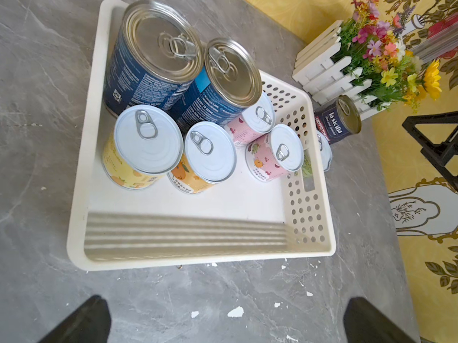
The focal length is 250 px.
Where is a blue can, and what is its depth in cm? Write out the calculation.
Location: (155, 64)
Edges: (142, 103), (173, 9)
Size in pixels = sqrt((173 - 142)^2 + (103 - 9)^2) = 99 px
True size: about 10.0 cm
Distance = focal length * true size / size in pixels = 250 * 10.0 / 99 = 25.3 cm
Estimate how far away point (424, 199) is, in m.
0.70
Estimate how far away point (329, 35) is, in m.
0.53
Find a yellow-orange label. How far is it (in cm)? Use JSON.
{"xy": [133, 180], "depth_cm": 27.3}
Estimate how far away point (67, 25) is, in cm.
31.3
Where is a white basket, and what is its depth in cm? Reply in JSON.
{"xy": [247, 220], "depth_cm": 39.1}
